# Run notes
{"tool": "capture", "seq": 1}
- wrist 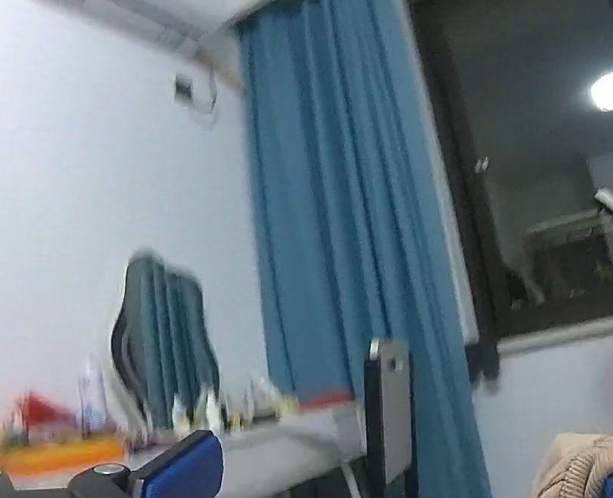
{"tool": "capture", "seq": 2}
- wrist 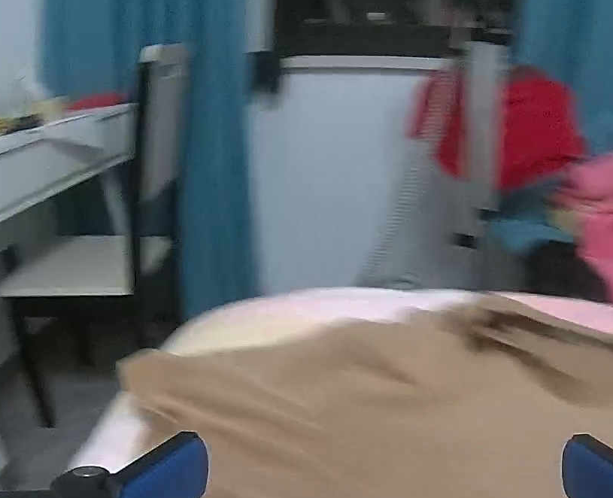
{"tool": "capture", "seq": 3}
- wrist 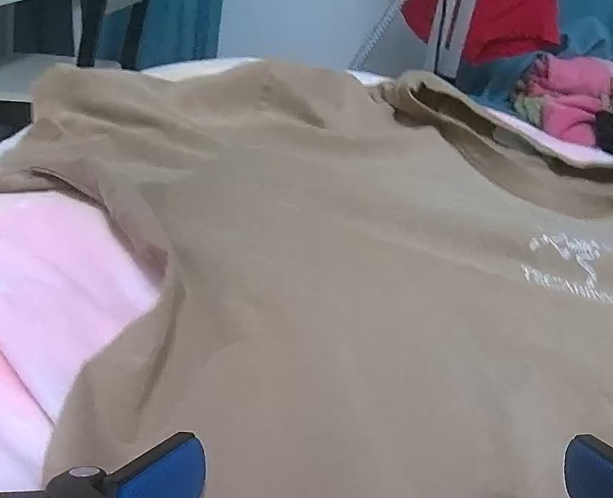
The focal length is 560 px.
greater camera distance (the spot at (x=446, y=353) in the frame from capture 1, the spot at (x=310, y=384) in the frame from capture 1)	The spot at (x=310, y=384) in the frame from capture 1
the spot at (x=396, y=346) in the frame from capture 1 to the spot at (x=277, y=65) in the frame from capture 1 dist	1.37 m
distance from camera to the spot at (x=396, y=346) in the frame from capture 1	1.42 m
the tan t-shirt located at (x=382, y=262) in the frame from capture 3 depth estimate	0.27 m
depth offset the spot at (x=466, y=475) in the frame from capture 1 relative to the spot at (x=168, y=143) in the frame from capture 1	-0.33 m
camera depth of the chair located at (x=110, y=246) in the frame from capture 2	1.47 m
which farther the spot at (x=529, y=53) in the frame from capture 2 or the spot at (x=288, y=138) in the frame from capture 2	The spot at (x=288, y=138) in the frame from capture 2
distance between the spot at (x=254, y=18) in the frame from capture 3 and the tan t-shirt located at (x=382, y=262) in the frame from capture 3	1.50 m
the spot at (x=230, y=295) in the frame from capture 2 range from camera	1.78 m
